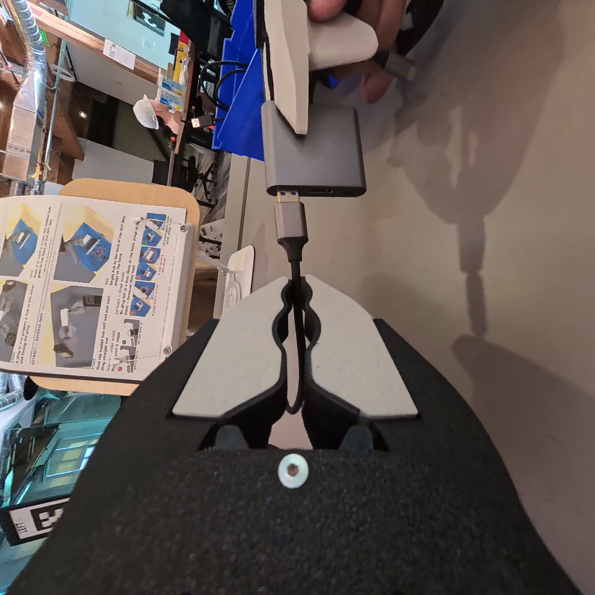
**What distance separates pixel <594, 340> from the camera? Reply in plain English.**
The distance from the camera to pixel <594, 340> is 0.112m.

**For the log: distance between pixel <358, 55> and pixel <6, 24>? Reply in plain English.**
A string stretched from pixel <358, 55> to pixel <6, 24> would measure 7.127m.

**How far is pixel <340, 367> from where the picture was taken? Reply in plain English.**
The camera's distance to pixel <340, 367> comes out to 0.076m.

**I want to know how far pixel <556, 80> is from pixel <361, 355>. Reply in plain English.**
The direct distance between pixel <556, 80> and pixel <361, 355> works out to 0.188m.

